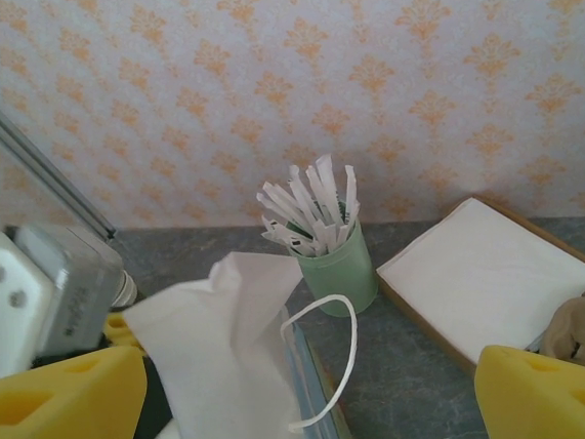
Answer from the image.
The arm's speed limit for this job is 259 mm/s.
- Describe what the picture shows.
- A green cup full of white paper-wrapped sticks stands on a dark grey surface against floral wallpaper, with a stack of white sheets in a brown tray to its right and a white item with a looped cord in front, between yellow gripper fingers.
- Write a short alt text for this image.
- Yellow gripper fingers in front of a green cup of white paper-wrapped sticks and a tray of white sheets.
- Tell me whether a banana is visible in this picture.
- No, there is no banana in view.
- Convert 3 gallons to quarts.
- 12 quarts
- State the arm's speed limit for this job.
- The arm's speed limit is 259 mm/s.
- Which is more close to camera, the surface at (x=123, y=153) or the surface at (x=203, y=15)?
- the surface at (x=203, y=15)
